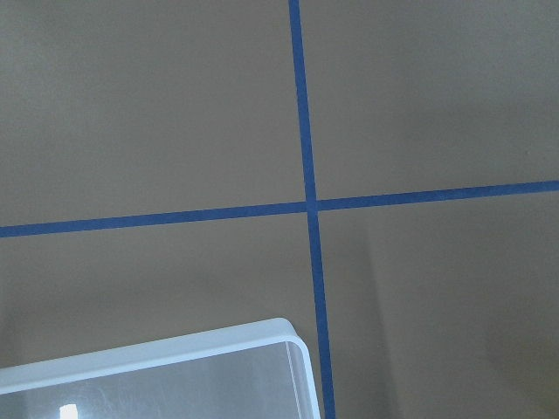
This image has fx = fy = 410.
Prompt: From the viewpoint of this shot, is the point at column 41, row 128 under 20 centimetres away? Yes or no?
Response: No

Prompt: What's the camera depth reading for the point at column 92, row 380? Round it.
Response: 37 centimetres

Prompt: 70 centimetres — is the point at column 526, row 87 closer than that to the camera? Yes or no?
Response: Yes

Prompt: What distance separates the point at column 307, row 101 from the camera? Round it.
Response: 38 centimetres

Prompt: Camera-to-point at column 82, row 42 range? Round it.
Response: 38 centimetres

